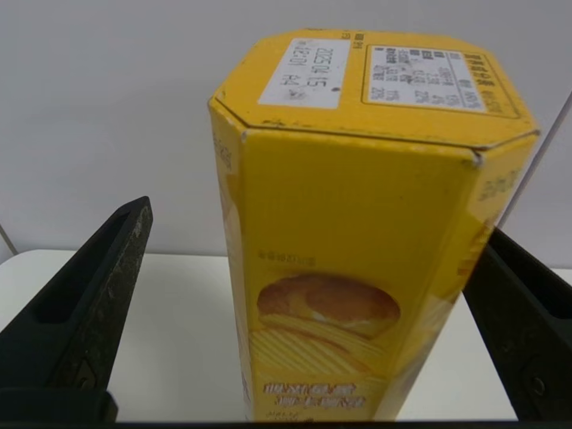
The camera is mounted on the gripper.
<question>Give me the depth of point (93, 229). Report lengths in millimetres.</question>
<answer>318 mm.</answer>
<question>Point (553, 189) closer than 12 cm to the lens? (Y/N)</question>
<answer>N.</answer>
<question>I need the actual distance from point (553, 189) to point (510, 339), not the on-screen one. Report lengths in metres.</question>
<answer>0.236 m.</answer>
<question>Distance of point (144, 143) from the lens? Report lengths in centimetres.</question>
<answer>26.2 cm.</answer>
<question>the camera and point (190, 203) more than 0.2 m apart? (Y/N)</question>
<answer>Y.</answer>
